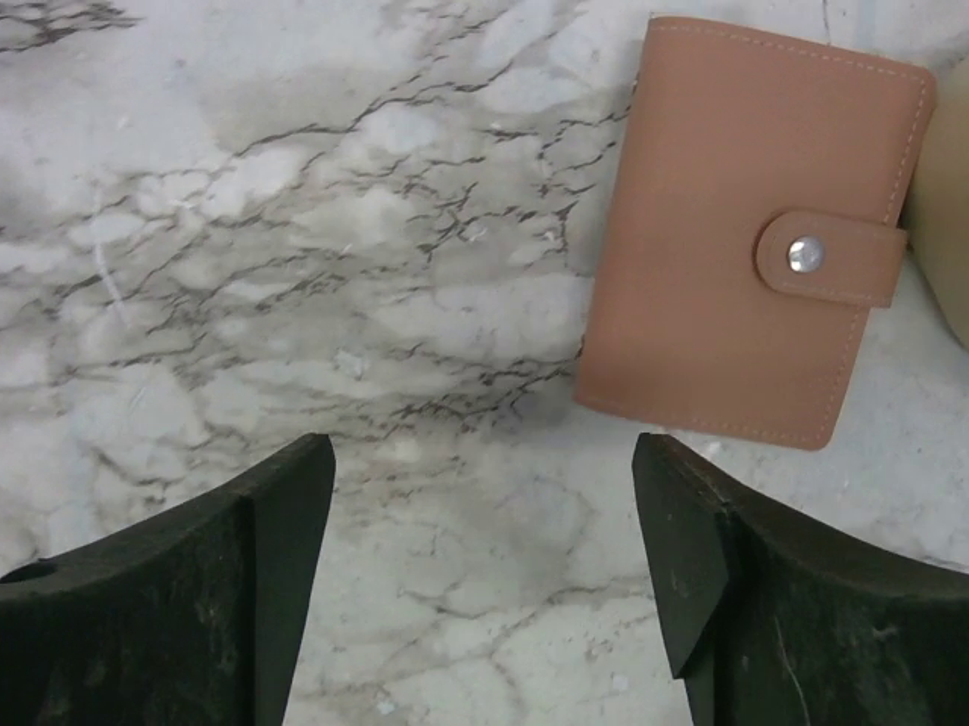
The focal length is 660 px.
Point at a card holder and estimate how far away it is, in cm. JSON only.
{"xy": [747, 227], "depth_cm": 17.1}
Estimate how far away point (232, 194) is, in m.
0.196
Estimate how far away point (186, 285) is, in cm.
20.2
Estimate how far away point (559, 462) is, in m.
0.209
